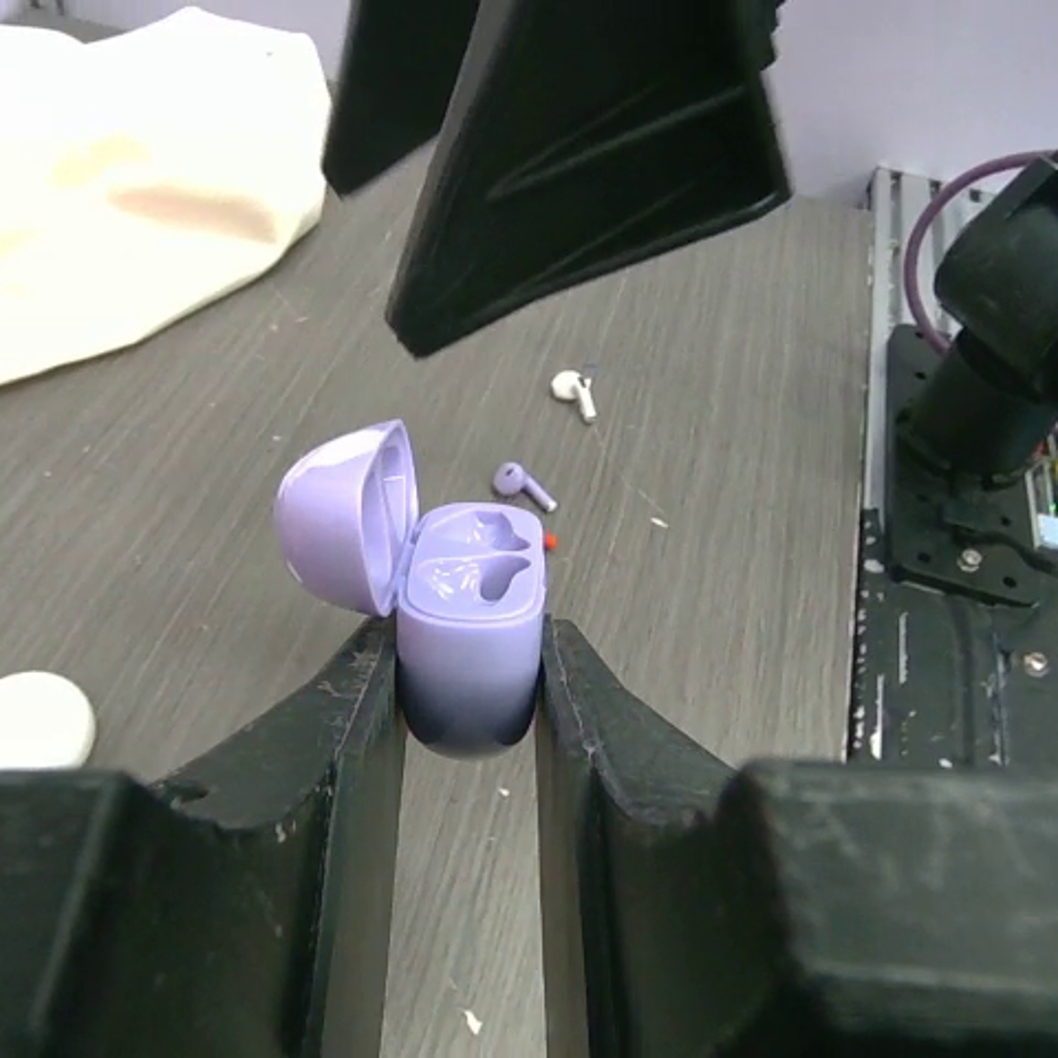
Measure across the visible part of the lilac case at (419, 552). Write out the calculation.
Physical size ≈ 4.5 cm
Edge pixels: (335, 441), (532, 701)
Apparent size = √((532 - 335)² + (701 - 441)²) = 326 px
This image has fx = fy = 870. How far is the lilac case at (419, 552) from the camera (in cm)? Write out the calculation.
Depth = focal length · physical size / apparent size = 870 · 4.5 / 326 = 12.0 cm
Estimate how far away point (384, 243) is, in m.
0.544
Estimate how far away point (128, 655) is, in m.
0.350
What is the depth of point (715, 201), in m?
0.163
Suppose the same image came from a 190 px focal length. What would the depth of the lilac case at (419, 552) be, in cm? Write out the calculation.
Depth = focal length · physical size / apparent size = 190 · 4.5 / 326 = 2.6 cm
